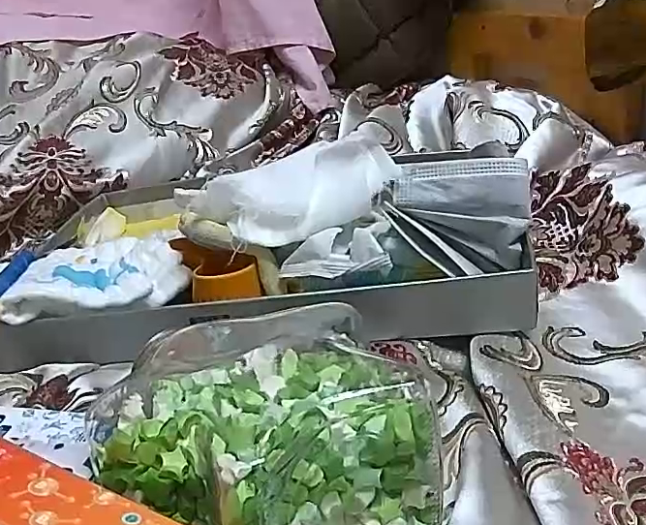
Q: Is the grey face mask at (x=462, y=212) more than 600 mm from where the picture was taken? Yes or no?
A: No.
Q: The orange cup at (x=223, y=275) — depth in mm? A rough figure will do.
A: 451
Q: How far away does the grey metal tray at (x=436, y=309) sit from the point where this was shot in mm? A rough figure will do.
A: 391
